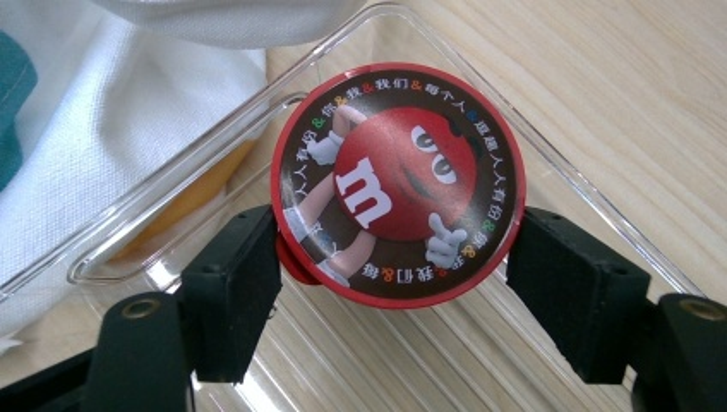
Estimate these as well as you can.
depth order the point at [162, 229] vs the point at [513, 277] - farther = The point at [162, 229]
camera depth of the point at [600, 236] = 6.8 inches
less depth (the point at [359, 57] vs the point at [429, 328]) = The point at [429, 328]
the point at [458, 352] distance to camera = 6.3 inches
